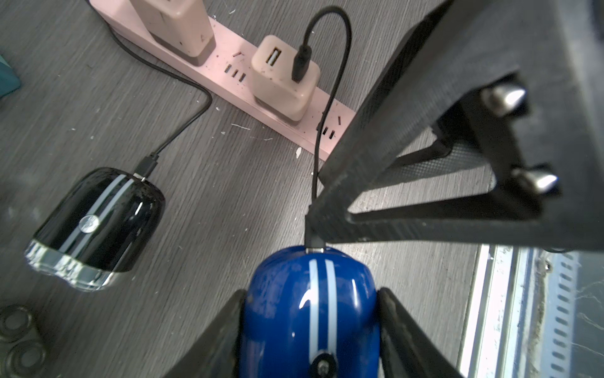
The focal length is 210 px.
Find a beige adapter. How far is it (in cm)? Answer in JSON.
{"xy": [286, 95], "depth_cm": 14.3}
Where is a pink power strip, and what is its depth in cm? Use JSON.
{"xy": [221, 75], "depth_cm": 16.7}
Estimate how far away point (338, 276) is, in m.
0.072
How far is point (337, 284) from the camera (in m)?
0.071
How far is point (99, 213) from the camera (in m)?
0.133
